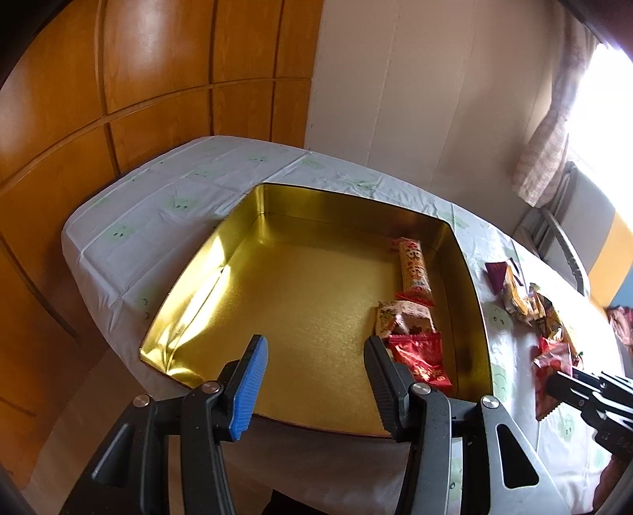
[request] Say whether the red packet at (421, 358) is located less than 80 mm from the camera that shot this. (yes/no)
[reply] no
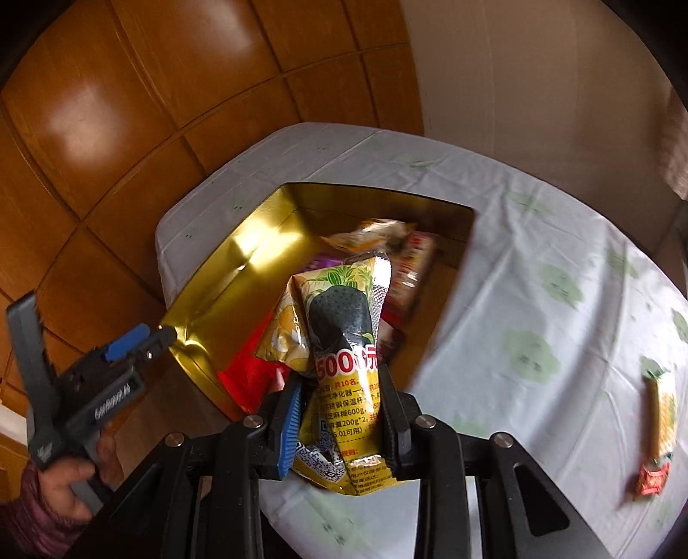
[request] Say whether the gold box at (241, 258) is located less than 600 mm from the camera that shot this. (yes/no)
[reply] yes
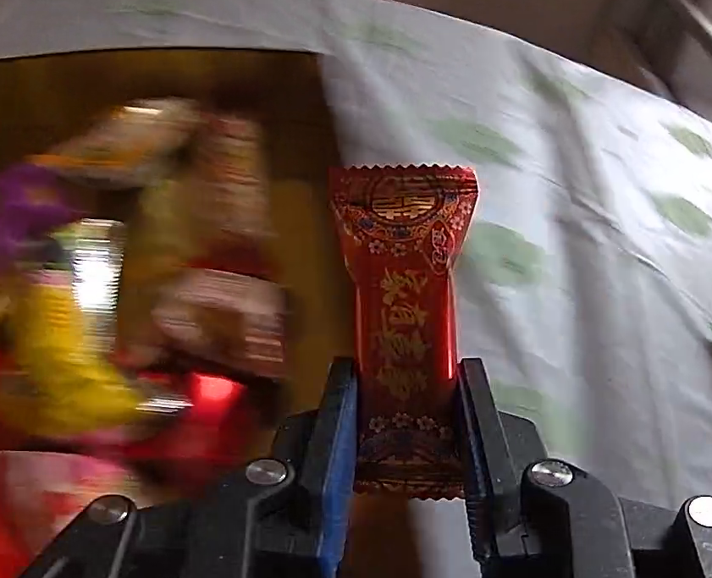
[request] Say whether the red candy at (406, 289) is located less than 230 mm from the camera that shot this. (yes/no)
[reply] yes
